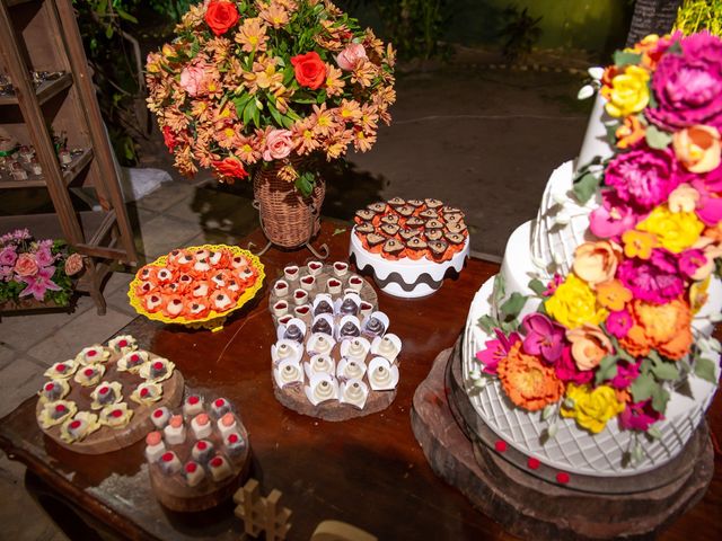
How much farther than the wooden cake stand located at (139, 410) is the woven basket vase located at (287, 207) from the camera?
0.37 m.

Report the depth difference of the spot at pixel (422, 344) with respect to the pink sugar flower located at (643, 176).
0.58 m.

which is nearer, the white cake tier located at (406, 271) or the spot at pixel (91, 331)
The white cake tier located at (406, 271).

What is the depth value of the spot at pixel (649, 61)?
1.18 m.

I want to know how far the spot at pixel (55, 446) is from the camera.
1.53 m.

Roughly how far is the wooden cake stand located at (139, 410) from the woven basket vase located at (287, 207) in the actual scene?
0.63 m.

